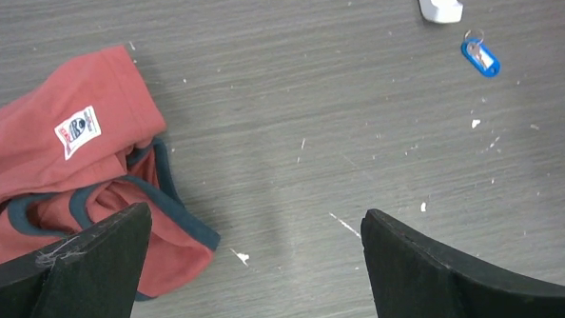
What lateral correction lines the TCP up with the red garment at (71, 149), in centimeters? Roughly 15.8 cm to the left.
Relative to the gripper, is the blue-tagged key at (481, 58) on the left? no
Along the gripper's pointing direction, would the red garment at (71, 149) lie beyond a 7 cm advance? yes
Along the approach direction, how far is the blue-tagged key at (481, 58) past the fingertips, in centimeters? Around 26.2 cm to go.
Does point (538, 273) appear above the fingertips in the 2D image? No.
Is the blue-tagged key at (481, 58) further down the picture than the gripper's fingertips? No.
